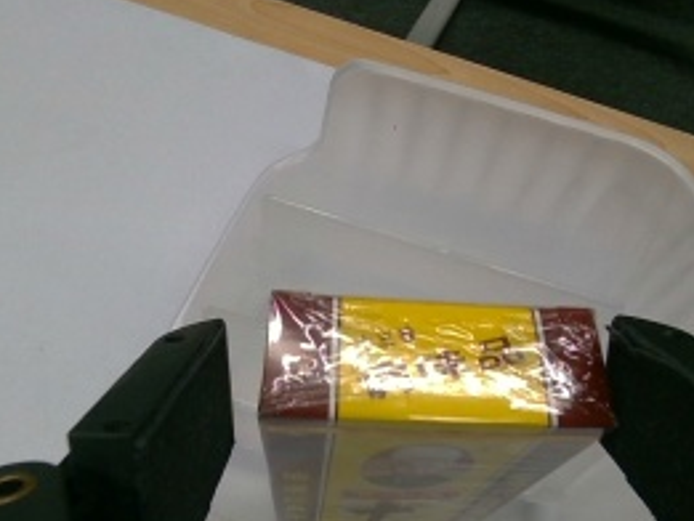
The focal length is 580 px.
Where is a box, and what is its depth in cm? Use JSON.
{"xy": [434, 400], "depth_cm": 9.5}
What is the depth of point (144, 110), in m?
0.29
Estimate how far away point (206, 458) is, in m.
0.08
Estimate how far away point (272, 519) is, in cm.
20.3
